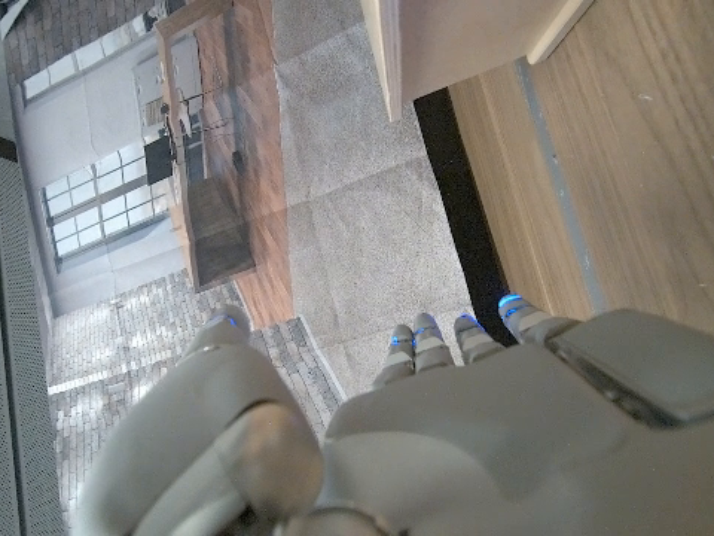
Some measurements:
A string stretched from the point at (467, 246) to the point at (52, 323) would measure 77.3 cm.
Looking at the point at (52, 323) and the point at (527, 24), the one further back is the point at (52, 323).
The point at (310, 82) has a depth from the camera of 55.6 cm.
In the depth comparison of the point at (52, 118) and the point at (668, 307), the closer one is the point at (668, 307).
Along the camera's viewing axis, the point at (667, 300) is 17.6 cm out.
